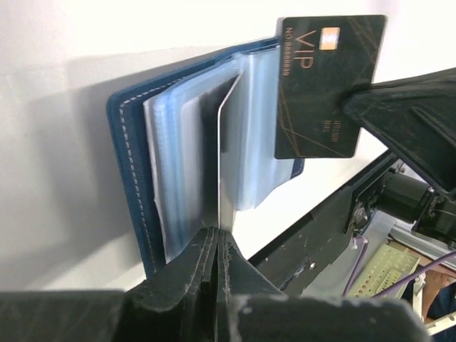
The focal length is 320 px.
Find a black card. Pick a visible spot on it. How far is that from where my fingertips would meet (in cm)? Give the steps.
Where the fingertips would meet: at (214, 230), depth ≈ 15.0 cm
Black card: at (328, 52), depth ≈ 17.4 cm
Forward = object depth − fingertip depth = 17.4 − 15.0 = 2.4 cm
Right of the fingertips ≈ 6.2 cm
Down from the fingertips ≈ -9.5 cm
Distance = √(forward² + right² + down²) = √(2.4² + 6.2² + (-9.5)²) = 11.6 cm
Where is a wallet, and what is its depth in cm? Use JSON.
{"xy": [174, 130], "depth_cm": 11.7}
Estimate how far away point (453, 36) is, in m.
0.448
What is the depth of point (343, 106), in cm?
18.6
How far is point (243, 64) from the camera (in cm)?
15.4
